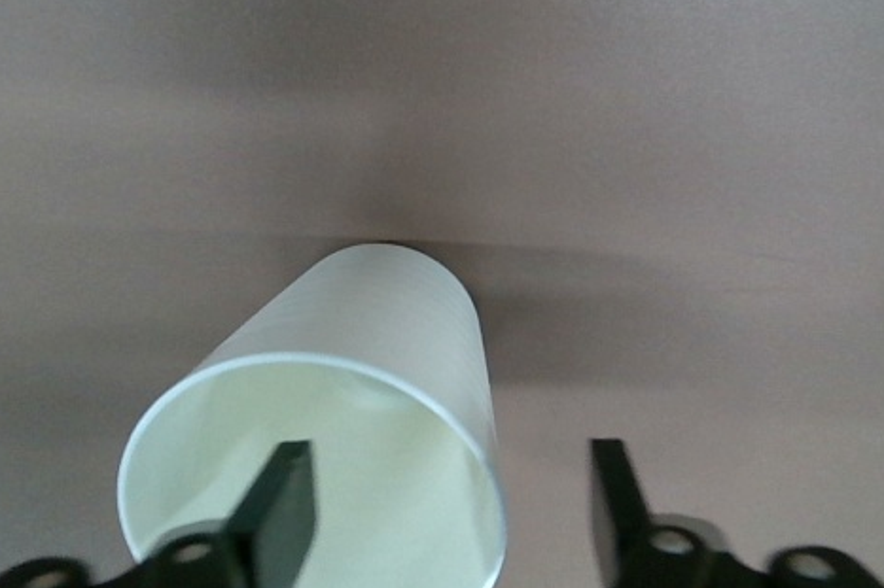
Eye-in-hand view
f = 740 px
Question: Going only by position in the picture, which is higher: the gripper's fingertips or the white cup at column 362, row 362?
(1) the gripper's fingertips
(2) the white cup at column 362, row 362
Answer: 2

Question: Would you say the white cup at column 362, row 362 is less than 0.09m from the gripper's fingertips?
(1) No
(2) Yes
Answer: 2

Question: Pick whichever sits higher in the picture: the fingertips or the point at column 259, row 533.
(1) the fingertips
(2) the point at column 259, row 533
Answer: 1

